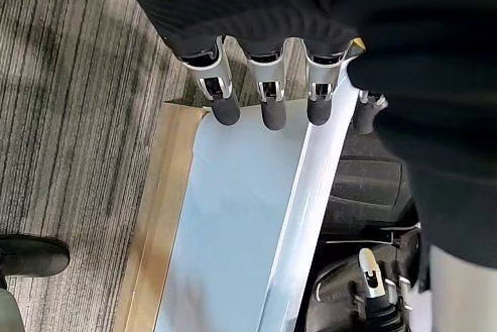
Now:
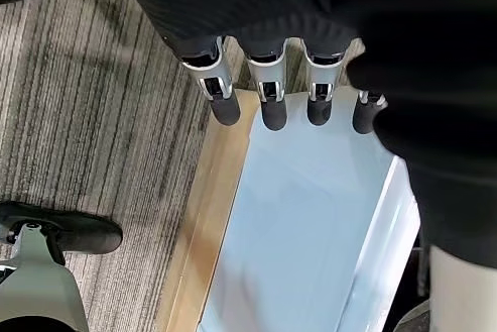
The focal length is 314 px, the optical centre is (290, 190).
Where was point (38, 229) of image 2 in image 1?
out of view
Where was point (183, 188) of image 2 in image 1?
[132, 203]
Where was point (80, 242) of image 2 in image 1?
[24, 265]
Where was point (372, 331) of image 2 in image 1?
[289, 315]
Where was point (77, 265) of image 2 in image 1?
[23, 289]
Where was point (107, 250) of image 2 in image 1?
[54, 272]
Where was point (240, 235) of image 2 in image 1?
[187, 245]
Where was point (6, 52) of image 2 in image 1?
out of view
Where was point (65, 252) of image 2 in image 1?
[8, 277]
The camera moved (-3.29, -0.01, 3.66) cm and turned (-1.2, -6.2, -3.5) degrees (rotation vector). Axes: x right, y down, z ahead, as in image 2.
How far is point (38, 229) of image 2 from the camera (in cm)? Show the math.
Same point in image 1: out of view, so can't triangulate
Depth ≈ 47.8 cm
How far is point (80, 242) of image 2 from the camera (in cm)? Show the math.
Same point in image 1: (24, 265)
Lens distortion: small
With the camera's turn undone = (24, 265) rotated by (1.2, 6.2, 3.5) degrees = (75, 238)
Parallax in x = 75 − 80 = -5 px, too small to triangulate
Depth ≈ 52.8 cm
